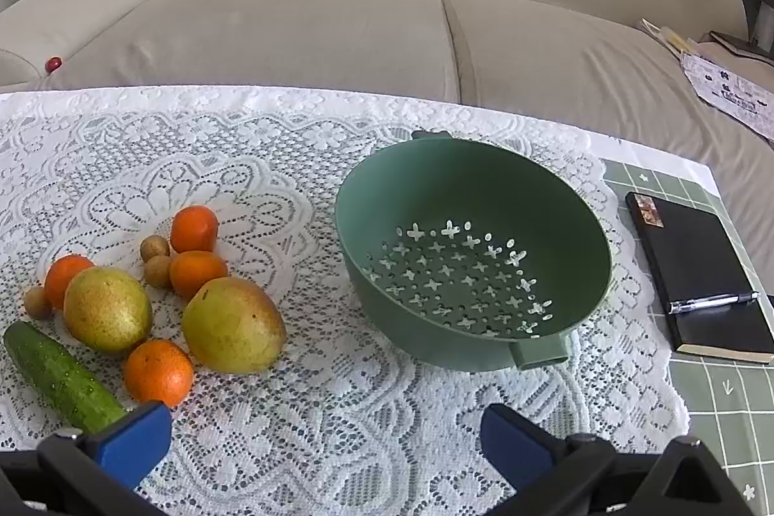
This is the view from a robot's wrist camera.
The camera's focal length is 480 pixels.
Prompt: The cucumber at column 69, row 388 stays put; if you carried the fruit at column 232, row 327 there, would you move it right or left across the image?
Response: Left.

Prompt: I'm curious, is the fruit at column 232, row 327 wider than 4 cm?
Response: Yes.

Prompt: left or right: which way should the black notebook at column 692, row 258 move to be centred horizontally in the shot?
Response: Left.

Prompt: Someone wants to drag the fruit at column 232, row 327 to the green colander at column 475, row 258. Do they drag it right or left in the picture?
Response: Right.

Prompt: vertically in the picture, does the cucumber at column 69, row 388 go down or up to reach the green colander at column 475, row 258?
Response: Up.

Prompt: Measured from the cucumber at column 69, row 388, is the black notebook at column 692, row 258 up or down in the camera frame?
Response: Up.

